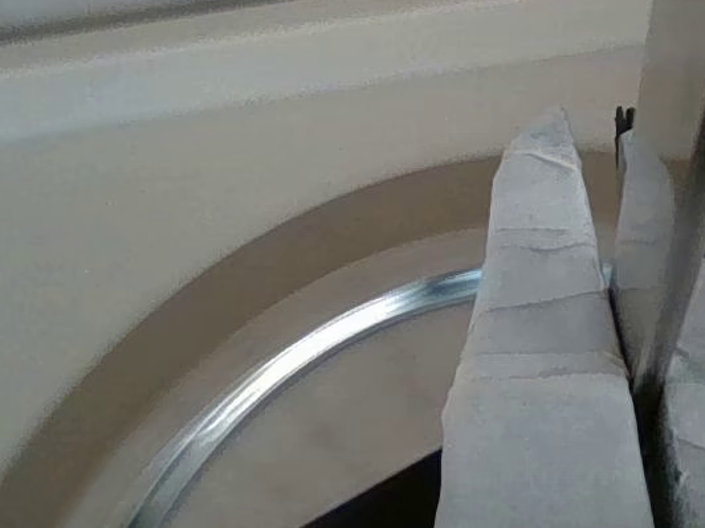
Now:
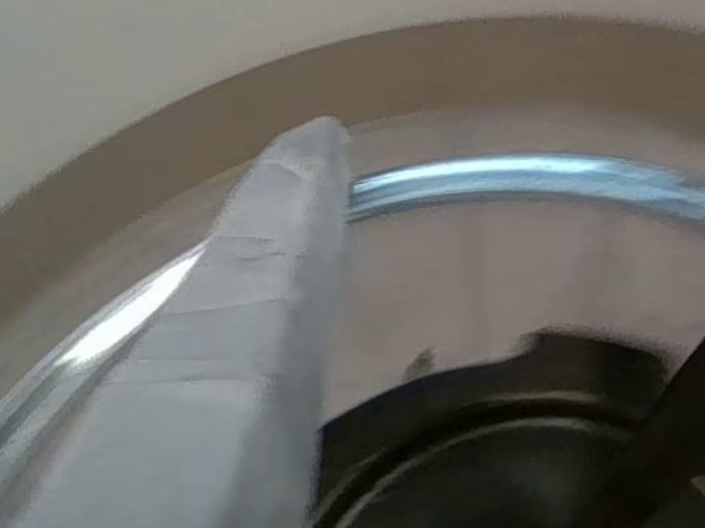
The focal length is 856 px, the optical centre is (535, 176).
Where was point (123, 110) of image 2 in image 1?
[230, 225]
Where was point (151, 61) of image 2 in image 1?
[251, 186]
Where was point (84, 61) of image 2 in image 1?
[198, 186]
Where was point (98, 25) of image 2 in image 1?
[209, 158]
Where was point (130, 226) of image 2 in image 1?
[240, 316]
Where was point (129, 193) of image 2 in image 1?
[238, 290]
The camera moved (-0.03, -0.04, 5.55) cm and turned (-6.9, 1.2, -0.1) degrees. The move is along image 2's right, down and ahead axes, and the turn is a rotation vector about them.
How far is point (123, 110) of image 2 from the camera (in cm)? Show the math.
Match in image 1: (230, 225)
Lens distortion: small
Corrected for the turn = (230, 225) rotated by (6.9, -1.2, 0.1) degrees = (210, 121)
Disparity in x = 210 − 123 = 87 px
Pixels from centre = 210 − 535 = -325 px
Depth = (focal length × move right − pixels from centre × move ahead) / disparity = (856 × (-0.03) − (-325) × 5.55) / 87 = (-25.68 − (-1803.75)) / 87 = 1778.07 / 87 = 20.4 cm
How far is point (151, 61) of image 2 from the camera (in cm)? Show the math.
Match in image 1: (251, 186)
Lens distortion: small
Corrected for the turn = (251, 186) rotated by (6.9, -1.2, 0.1) degrees = (229, 82)
Disparity in x = 229 − 151 = 78 px
Pixels from centre = 229 − 535 = -306 px
Depth = (focal length × move right − pixels from centre × move ahead) / disparity = (856 × (-0.03) − (-306) × 5.55) / 78 = (-25.68 − (-1698.3)) / 78 = 1672.62 / 78 = 21.4 cm
